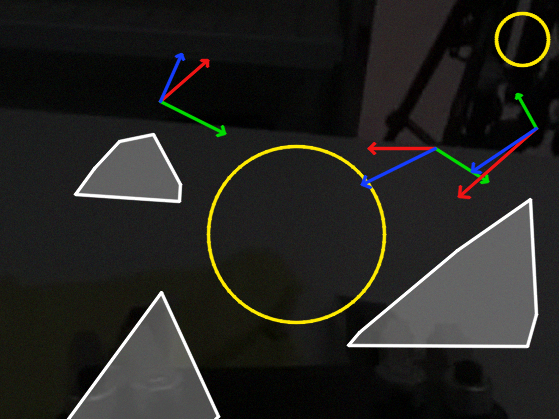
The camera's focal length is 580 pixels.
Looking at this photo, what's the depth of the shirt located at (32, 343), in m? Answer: 0.206
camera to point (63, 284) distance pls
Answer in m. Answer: 0.235
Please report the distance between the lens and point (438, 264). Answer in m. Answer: 0.267
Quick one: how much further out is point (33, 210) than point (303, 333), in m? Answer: 0.060
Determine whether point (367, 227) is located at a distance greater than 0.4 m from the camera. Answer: no
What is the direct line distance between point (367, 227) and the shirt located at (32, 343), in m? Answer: 0.163
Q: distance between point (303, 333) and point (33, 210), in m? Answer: 0.154
